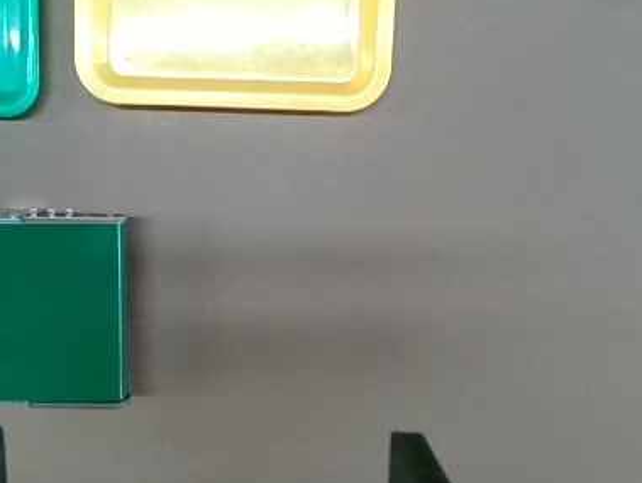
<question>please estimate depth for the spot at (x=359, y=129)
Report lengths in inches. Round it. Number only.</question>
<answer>23</answer>
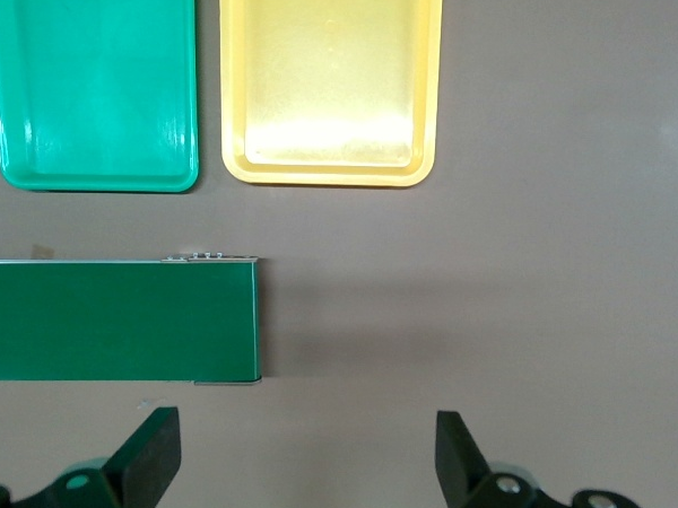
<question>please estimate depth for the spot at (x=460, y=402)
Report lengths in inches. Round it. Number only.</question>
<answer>24</answer>
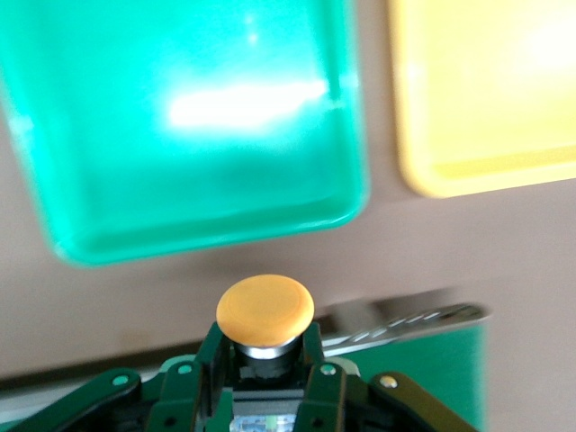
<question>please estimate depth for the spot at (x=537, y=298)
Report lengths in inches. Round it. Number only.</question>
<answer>14</answer>
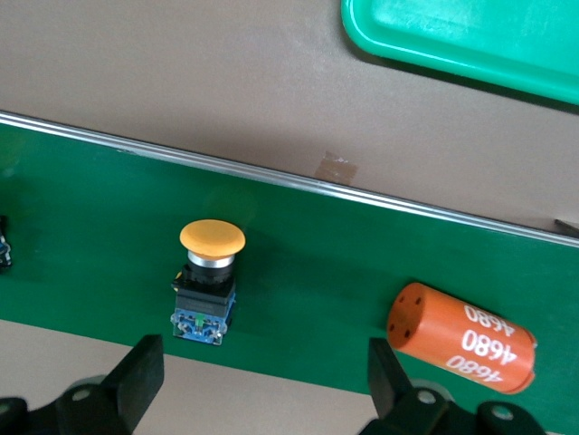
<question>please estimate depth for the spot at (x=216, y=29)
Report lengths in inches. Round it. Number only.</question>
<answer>10</answer>
